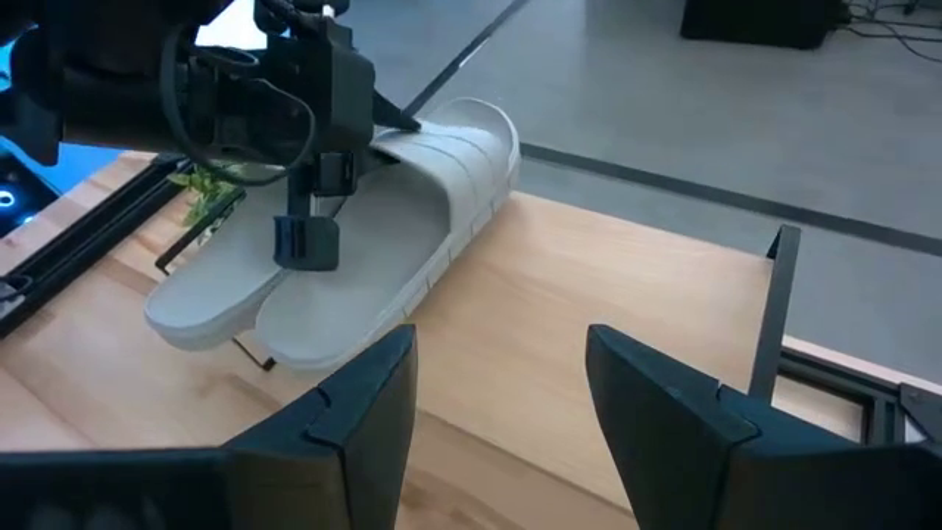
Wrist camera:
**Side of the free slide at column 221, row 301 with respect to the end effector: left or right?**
left

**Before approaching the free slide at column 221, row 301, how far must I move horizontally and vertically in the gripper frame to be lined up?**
left 0.181 m, down 0.083 m

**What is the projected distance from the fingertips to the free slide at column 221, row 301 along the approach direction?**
0.203 m

